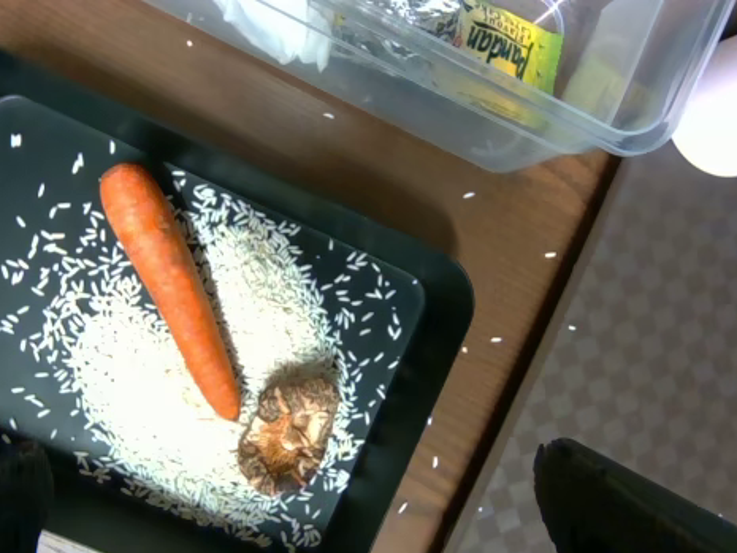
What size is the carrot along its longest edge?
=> 5.2 inches
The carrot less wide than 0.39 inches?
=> no
